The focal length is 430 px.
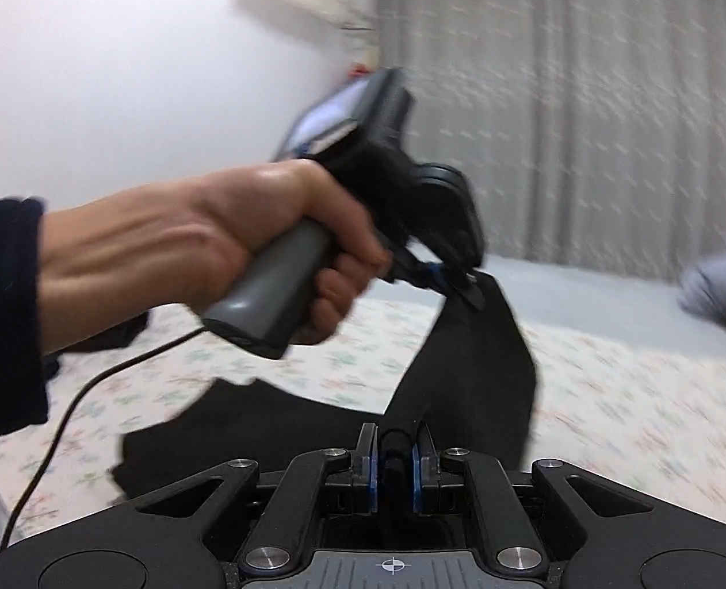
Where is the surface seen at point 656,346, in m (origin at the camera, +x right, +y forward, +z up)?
(0.498, 0.608, -0.080)

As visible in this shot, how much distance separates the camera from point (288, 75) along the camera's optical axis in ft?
7.238

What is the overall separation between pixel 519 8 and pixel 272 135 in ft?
5.329

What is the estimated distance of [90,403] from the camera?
425 mm

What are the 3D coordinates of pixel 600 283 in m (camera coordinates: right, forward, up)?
(0.700, 1.139, 0.045)

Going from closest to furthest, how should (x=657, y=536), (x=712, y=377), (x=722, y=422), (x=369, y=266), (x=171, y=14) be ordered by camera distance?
(x=657, y=536) < (x=369, y=266) < (x=722, y=422) < (x=712, y=377) < (x=171, y=14)

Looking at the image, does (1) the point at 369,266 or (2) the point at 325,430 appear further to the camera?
(2) the point at 325,430

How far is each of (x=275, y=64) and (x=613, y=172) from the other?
1.943m

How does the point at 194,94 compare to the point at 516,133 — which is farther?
the point at 516,133

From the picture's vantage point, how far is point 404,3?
2299 millimetres

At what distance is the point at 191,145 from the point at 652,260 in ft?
8.053

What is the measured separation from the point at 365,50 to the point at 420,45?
1.210 ft

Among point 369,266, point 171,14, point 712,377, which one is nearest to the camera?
point 369,266

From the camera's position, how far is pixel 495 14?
2080mm

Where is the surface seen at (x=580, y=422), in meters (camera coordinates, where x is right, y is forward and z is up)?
(0.225, 0.391, -0.130)

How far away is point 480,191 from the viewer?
2.361 metres

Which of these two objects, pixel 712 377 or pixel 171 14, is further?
pixel 171 14

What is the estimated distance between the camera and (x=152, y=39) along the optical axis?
4.699ft

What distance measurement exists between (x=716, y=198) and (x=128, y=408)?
8.736 ft

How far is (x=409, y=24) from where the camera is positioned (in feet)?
7.629

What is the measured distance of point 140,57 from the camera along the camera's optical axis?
1420 millimetres

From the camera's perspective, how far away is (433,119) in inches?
94.73

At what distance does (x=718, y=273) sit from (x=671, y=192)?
1.557 m
